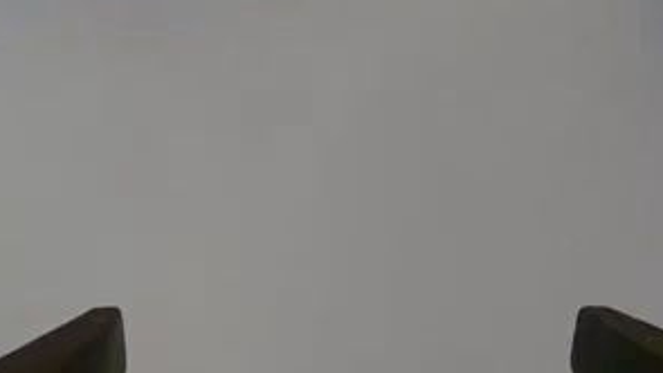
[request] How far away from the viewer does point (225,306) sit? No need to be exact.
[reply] Somewhere near 10 in.
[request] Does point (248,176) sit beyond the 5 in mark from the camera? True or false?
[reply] true
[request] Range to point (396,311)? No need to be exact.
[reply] Roughly 10 in from the viewpoint.
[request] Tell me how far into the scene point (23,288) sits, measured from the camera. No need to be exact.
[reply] 10 in, roughly.
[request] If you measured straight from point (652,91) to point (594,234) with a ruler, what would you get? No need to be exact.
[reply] 2 in
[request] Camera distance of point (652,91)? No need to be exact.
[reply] Roughly 11 in.
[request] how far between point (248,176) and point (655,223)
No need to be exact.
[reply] Roughly 6 in.
